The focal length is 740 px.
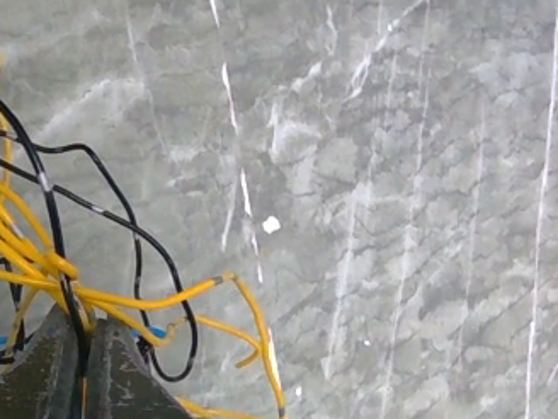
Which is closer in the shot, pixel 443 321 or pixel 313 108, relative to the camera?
pixel 313 108

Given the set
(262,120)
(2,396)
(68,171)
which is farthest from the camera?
(262,120)

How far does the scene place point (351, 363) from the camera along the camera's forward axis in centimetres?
28.7

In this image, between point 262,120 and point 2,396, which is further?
point 262,120

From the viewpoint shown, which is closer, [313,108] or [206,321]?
[206,321]

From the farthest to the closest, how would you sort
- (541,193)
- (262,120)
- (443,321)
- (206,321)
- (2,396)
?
(541,193) → (443,321) → (262,120) → (206,321) → (2,396)

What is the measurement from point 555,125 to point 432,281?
4.34 inches

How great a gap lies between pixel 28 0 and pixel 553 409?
0.28 metres

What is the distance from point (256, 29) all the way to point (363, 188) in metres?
0.07

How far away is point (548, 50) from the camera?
14.96 inches

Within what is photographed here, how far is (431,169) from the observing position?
325mm

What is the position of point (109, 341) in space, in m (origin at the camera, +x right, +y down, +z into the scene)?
(-0.027, 0.021, 0.115)

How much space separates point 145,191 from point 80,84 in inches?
1.65

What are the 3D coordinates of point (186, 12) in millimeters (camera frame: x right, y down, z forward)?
(-34, -71, 266)

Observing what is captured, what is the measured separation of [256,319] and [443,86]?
139 millimetres

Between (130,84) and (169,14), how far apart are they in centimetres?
3.2

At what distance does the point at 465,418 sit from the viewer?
0.32m

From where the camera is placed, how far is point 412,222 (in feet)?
1.03

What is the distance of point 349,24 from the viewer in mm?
310

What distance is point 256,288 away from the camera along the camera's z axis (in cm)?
26.7

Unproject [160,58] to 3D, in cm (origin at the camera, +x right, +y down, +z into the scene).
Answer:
(-4.2, -5.3, 25.8)

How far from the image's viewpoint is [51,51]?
0.769 ft

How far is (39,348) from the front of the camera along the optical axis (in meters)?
0.11
